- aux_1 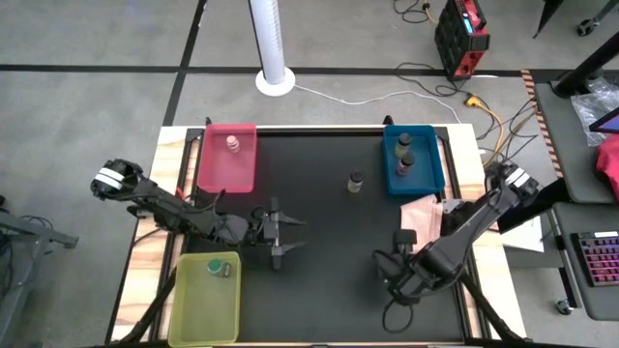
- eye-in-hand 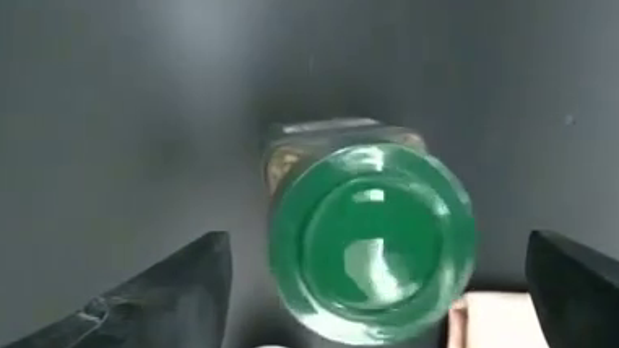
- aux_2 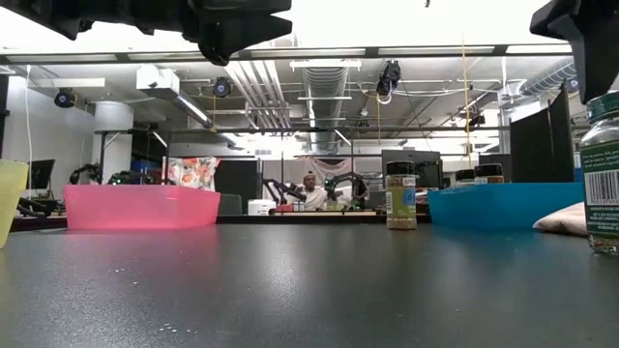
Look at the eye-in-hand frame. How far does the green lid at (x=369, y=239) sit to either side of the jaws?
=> left by 0.005 m
